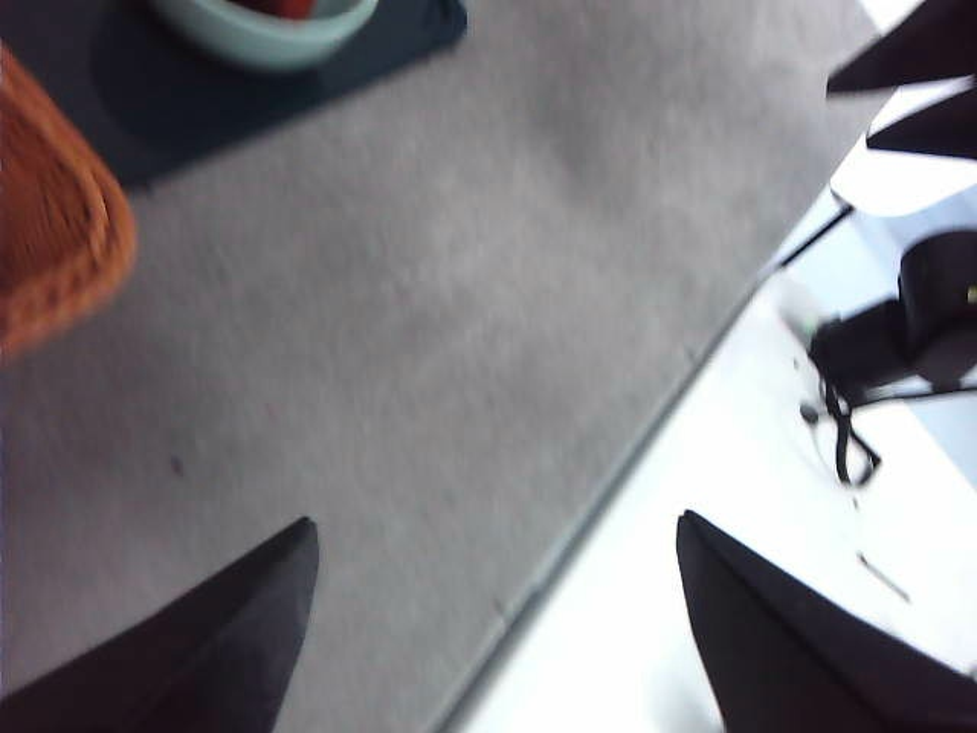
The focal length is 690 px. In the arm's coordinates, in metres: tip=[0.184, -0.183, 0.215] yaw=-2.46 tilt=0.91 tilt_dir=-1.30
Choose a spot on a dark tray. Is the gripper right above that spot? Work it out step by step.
Dark tray: pixel (154, 106)
Going straight down, the gripper lands at: (282, 632)
Gap right in the picture ≈ -0.092 m
Gap up in the picture ≈ 0.226 m
Picture right, in the arm's axes = (cos(yaw), sin(yaw)) = (cos(-2.46), sin(-2.46)) = (-0.777, -0.630)
Picture up, in the arm's axes = (-sin(yaw), cos(yaw)) = (0.630, -0.777)
Move = gap right × picture right + gap up × picture up = -0.092 × (-0.777, -0.630) + 0.226 × (0.630, -0.777) = (0.214, -0.118) m
Target = tip + move = (0.184, -0.183) + (0.214, -0.118) = (0.398, -0.301) m
Distance to move = √(0.214² + (-0.118)²) = 0.244 m
Lined up (within 0.02 m)? 0.244 ≥ 0.02, so no
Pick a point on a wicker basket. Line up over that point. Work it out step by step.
Wicker basket: pixel (66, 217)
Going straight down, the gripper lands at: (282, 632)
Gap right in the picture ≈ -0.103 m
Gap up in the picture ≈ 0.126 m
Picture right, in the arm's axes = (cos(yaw), sin(yaw)) = (cos(-2.46), sin(-2.46)) = (-0.777, -0.630)
Picture up, in the arm's axes = (-sin(yaw), cos(yaw)) = (0.630, -0.777)
Move = gap right × picture right + gap up × picture up = -0.103 × (-0.777, -0.630) + 0.126 × (0.630, -0.777) = (0.159, -0.033) m
Target = tip + move = (0.184, -0.183) + (0.159, -0.033) = (0.343, -0.216) m
Distance to move = √(0.159² + (-0.033)²) = 0.162 m
Already lined up (within 0.02 m)? 0.162 ≥ 0.02, so no
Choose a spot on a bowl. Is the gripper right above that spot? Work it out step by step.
Bowl: pixel (249, 38)
Going straight down, the gripper lands at: (282, 632)
Gap right in the picture ≈ -0.059 m
Gap up in the picture ≈ 0.246 m
Picture right, in the arm's axes = (cos(yaw), sin(yaw)) = (cos(-2.46), sin(-2.46)) = (-0.777, -0.630)
Picture up, in the arm's axes = (-sin(yaw), cos(yaw)) = (0.630, -0.777)
Move = gap right × picture right + gap up × picture up = -0.059 × (-0.777, -0.630) + 0.246 × (0.630, -0.777) = (0.201, -0.154) m
Target = tip + move = (0.184, -0.183) + (0.201, -0.154) = (0.385, -0.337) m
Distance to move = √(0.201² + (-0.154)²) = 0.253 m
Lined up (within 0.02 m)? 0.253 ≥ 0.02, so no
